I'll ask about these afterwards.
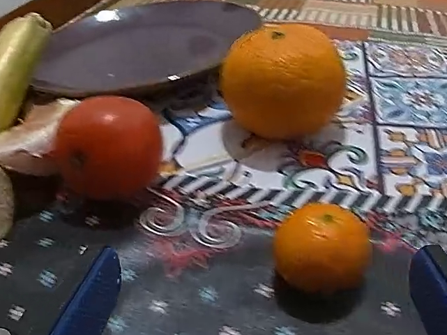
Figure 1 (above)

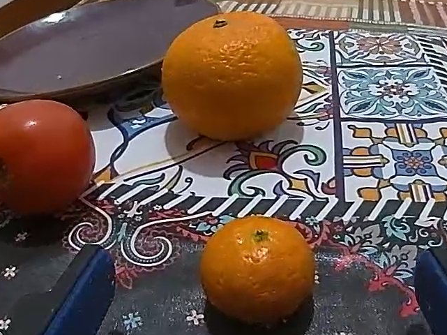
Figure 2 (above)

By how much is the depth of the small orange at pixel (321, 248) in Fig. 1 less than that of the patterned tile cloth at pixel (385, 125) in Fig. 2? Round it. 3 in
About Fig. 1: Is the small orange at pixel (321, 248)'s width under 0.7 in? No
